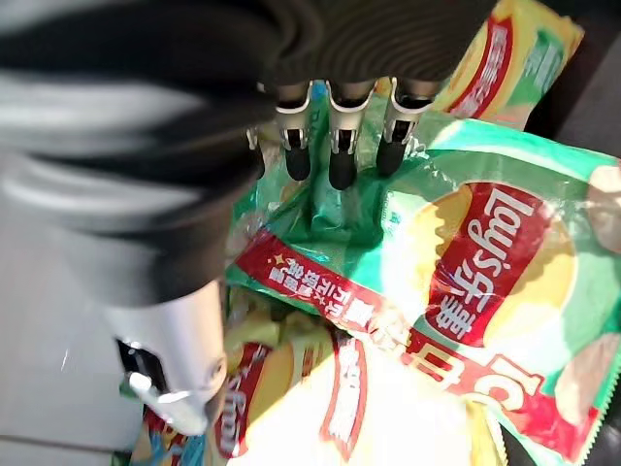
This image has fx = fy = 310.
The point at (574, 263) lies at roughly 5.2 inches from the camera.
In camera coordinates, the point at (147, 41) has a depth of 1.6 inches.
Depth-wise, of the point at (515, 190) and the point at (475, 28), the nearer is the point at (475, 28).
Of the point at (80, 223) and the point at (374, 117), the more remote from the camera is the point at (374, 117).
